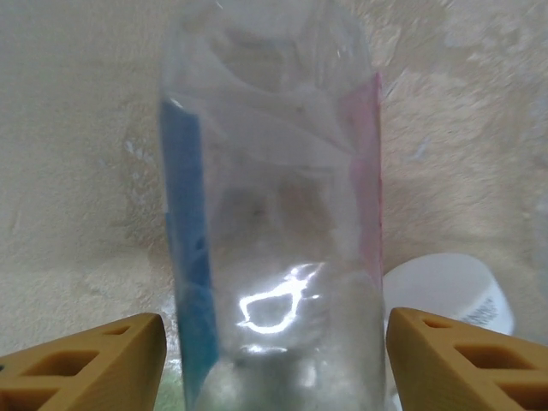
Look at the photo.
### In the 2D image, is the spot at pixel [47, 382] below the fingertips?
yes

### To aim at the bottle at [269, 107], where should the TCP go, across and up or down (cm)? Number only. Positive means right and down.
(-0.2, -5.1)

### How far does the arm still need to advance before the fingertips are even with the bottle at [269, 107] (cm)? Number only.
4.8

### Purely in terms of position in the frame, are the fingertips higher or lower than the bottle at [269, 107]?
lower

